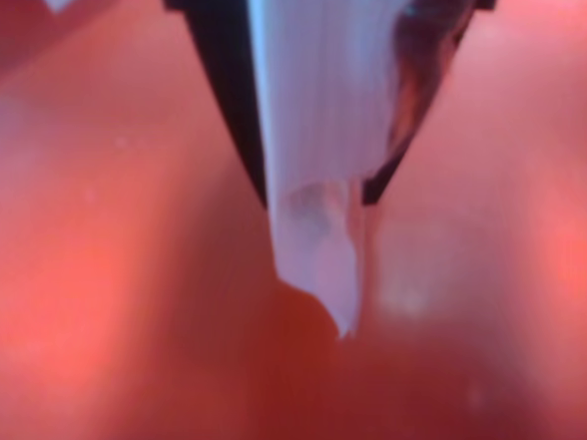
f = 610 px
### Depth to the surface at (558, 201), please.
about 114 mm

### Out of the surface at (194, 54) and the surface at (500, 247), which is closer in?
the surface at (500, 247)

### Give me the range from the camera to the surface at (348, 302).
about 103 mm

